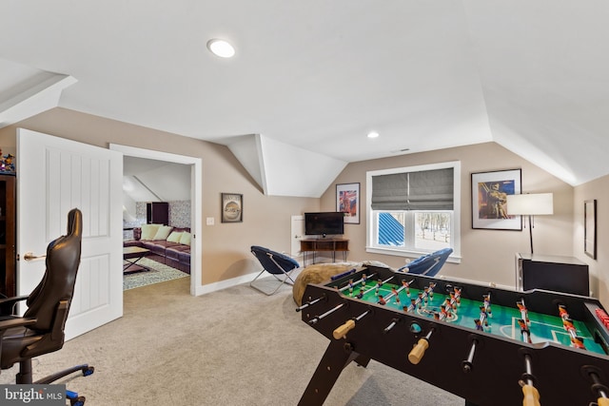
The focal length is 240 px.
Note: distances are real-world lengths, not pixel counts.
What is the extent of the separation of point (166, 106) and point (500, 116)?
340 centimetres

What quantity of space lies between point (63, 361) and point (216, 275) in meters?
1.93

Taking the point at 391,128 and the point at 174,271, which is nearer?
the point at 391,128

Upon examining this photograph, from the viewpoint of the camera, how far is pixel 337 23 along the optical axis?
1.38 meters

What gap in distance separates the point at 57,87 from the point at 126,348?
7.71ft

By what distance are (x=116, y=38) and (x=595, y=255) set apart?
14.5 ft

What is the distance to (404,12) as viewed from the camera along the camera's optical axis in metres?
1.30

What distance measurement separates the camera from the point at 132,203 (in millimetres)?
7789

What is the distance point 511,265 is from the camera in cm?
366

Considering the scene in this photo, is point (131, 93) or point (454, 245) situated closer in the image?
point (131, 93)

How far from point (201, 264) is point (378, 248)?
11.2 ft

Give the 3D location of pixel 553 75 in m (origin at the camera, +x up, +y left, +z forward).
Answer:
(0.69, -1.34, 1.30)

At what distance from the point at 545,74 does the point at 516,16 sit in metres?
0.50

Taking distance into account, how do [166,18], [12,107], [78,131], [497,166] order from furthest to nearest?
[497,166]
[78,131]
[12,107]
[166,18]

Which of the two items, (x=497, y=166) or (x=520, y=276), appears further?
(x=497, y=166)

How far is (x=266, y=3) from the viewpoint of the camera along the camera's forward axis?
4.09ft

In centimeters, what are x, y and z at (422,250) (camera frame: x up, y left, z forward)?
(-90, -225, 457)

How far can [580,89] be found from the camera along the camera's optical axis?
4.11 ft

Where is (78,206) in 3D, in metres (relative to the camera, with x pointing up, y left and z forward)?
(-0.04, 2.30, 2.45)

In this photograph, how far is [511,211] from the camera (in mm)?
3242

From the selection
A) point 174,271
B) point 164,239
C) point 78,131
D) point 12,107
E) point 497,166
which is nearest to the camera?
point 12,107

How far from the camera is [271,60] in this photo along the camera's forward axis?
5.67 feet

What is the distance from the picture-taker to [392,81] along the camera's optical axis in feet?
6.60
